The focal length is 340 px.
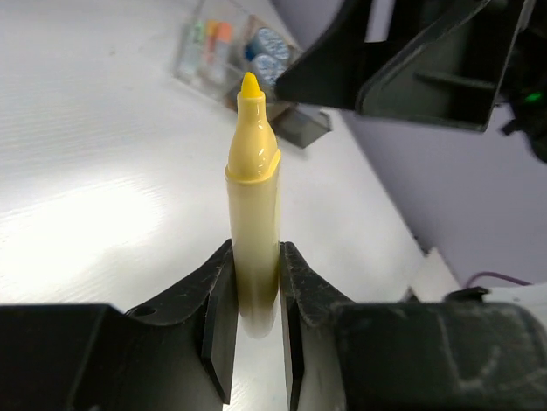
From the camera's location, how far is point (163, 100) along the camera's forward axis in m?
0.431

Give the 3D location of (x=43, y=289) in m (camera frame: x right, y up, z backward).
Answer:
(-0.180, -0.066, -0.264)

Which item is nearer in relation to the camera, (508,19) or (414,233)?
(508,19)

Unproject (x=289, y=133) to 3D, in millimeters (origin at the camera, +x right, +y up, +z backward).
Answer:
(26, 117, -557)

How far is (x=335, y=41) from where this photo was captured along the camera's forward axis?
9.00 inches

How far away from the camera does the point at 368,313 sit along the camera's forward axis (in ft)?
0.112

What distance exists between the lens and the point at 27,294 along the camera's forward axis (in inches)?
10.09

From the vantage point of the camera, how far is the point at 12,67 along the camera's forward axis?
1.061 ft

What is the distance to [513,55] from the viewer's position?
0.780ft

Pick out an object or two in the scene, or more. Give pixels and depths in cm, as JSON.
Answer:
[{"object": "yellow marker", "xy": [254, 170], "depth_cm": 9.1}]

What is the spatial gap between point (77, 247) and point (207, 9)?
41.5 cm

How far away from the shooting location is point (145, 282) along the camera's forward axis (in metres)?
0.318

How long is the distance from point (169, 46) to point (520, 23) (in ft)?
1.412

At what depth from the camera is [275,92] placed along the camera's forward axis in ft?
0.708

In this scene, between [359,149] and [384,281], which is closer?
[384,281]

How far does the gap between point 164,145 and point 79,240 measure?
151 millimetres

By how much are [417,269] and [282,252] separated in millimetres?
628

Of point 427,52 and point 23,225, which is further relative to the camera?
point 23,225
